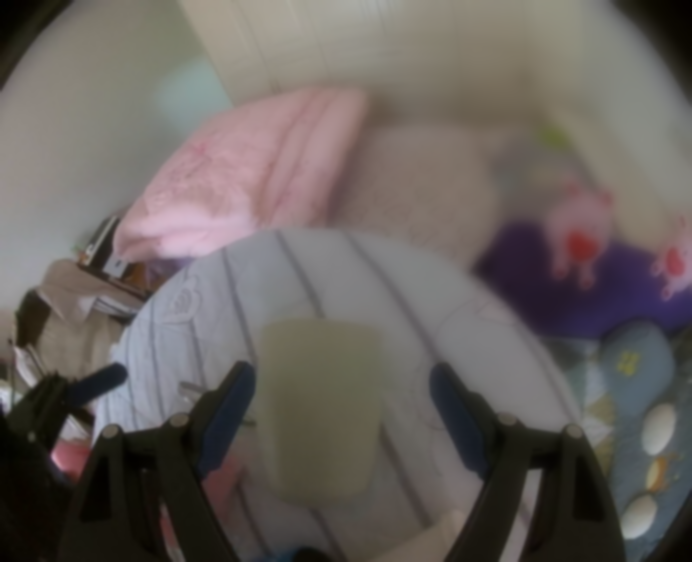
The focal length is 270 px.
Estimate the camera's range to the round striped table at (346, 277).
23.2 centimeters from the camera.
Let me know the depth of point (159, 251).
About 83.7 centimeters from the camera.
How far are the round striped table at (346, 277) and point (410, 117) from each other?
approx 165.1 centimeters
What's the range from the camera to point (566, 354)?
The camera is 41.6 centimeters from point (566, 354).
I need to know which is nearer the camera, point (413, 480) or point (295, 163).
Point (413, 480), I think.
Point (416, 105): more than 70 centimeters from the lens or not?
Yes.
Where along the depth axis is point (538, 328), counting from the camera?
About 37.3 centimeters from the camera.
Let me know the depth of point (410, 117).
137.2 centimeters or so.
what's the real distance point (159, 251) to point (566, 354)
It comes to 129.7 centimeters.
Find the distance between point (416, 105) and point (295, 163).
~110.1 centimeters
